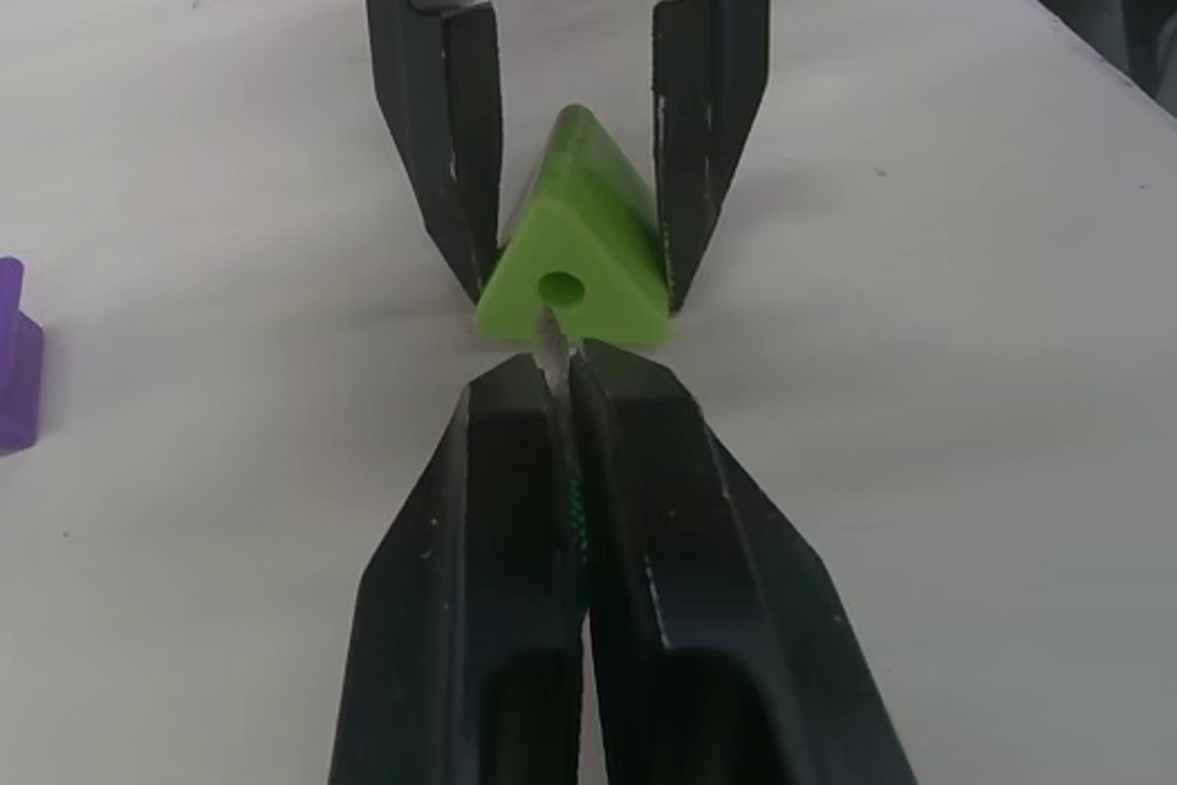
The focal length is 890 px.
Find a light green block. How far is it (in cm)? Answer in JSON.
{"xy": [581, 252], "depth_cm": 13.6}
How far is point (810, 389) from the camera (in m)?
0.134
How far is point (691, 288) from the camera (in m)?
0.151
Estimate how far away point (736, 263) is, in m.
0.153
